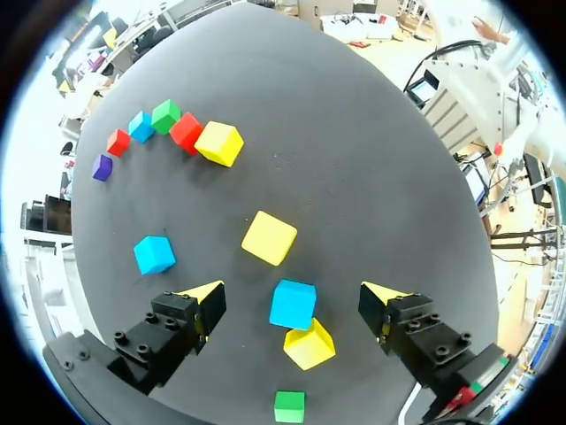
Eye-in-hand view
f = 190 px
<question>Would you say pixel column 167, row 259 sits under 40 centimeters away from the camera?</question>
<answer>yes</answer>
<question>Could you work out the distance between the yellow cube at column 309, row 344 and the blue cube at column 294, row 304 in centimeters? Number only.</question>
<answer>3.9</answer>
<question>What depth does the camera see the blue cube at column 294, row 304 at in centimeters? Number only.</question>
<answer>12.3</answer>
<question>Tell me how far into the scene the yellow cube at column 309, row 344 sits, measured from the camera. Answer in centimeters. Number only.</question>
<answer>11.9</answer>
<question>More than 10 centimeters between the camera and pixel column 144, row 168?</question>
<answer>yes</answer>
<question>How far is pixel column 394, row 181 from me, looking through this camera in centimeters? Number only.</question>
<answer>15.7</answer>
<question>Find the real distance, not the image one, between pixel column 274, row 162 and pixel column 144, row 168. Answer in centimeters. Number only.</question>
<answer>18.2</answer>
